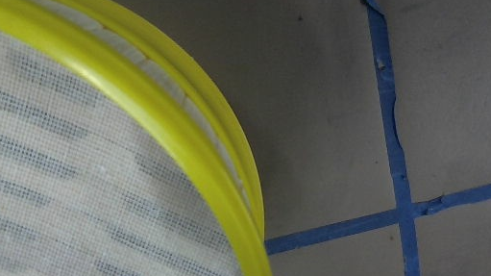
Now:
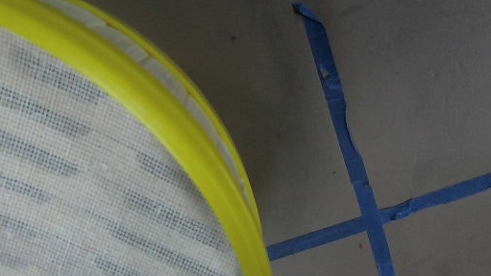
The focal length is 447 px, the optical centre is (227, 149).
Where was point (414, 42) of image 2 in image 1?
[463, 45]
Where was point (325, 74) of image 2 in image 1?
[380, 65]
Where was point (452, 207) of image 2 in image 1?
[478, 207]
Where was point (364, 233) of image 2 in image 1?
[396, 225]
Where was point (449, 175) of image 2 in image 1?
[479, 176]
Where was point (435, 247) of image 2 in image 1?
[459, 245]
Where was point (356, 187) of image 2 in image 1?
[395, 179]
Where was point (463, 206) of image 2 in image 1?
[488, 207]
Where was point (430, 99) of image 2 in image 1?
[472, 101]
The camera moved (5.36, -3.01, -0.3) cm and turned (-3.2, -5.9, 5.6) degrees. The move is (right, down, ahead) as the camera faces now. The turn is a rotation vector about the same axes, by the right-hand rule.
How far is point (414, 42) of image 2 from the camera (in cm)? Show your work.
Same point in image 1: (463, 45)
Lens distortion: small
With the camera's turn undone = (463, 45) rotated by (3.2, 5.9, -5.6) degrees = (516, -16)
Parallax in x = 516 - 414 = 102 px
Pixels from centre = 516 - 227 = 289 px
Depth = (focal length × move right - pixels from centre × move ahead) / parallax = (447 × 5.36 - 289 × (-0.3)) / 102 = (2395.92 - (-86.7)) / 102 = 2482.62 / 102 = 24.3 cm
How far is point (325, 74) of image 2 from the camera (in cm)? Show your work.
Same point in image 1: (380, 65)
Lens distortion: small
With the camera's turn undone = (380, 65) rotated by (3.2, 5.9, -5.6) degrees = (425, 17)
Parallax in x = 425 - 325 = 100 px
Pixels from centre = 425 - 227 = 198 px
Depth = (focal length × move right - pixels from centre × move ahead) / parallax = (447 × 5.36 - 198 × (-0.3)) / 100 = (2395.92 - (-59.4)) / 100 = 2455.32 / 100 = 24.6 cm
